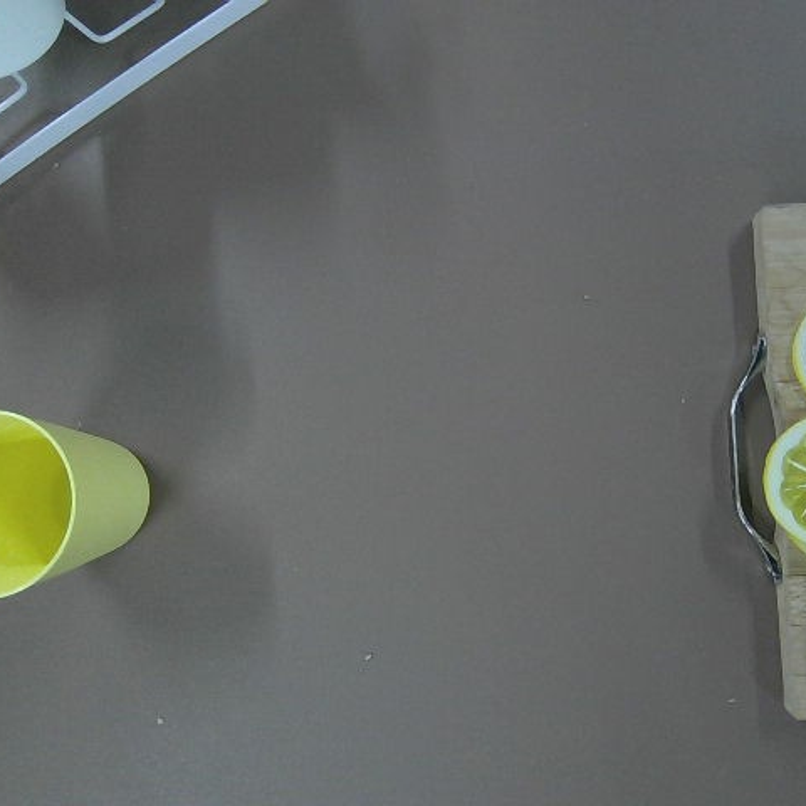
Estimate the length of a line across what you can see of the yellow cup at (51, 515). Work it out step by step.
Actual span ~ 6.1 cm
Endpoints: (51, 425), (51, 576)
Span in the image = 576 - 425 = 151 px
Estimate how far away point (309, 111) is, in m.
0.406
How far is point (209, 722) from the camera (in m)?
0.382
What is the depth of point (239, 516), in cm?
39.0
